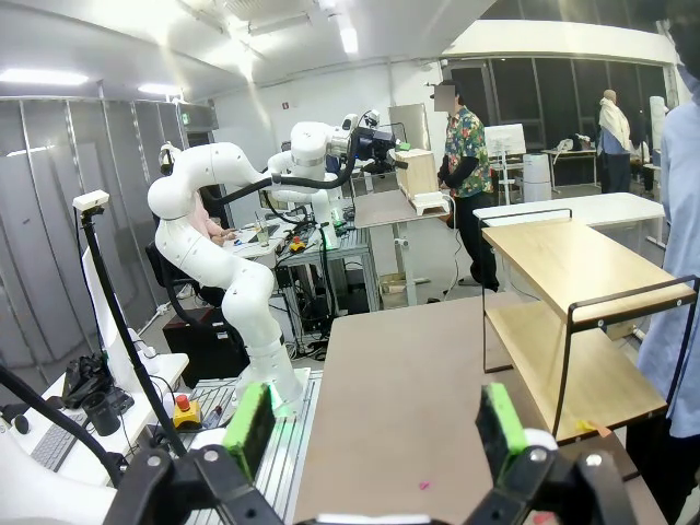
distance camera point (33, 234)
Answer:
97.6 in
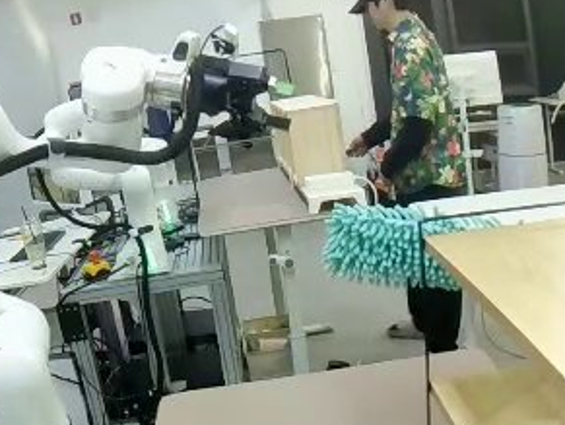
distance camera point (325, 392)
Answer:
45.0 in
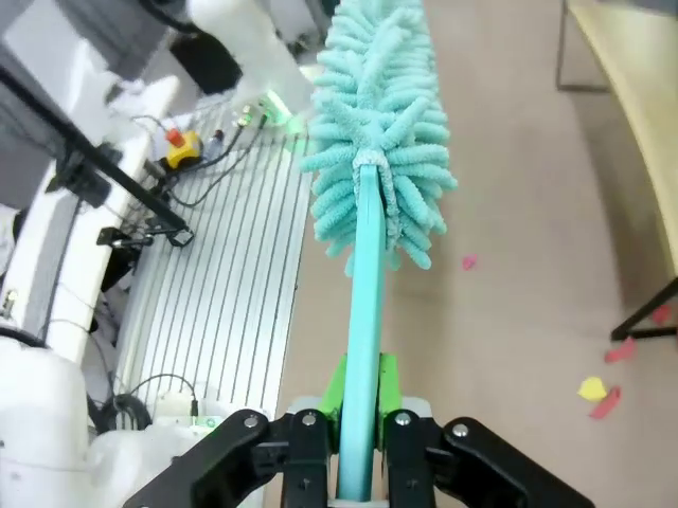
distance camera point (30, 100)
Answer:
20.3 in
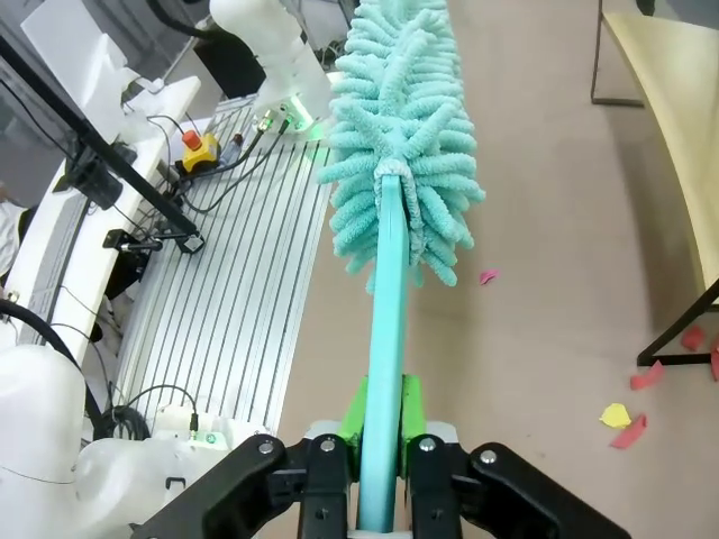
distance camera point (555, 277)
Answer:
15.7 in
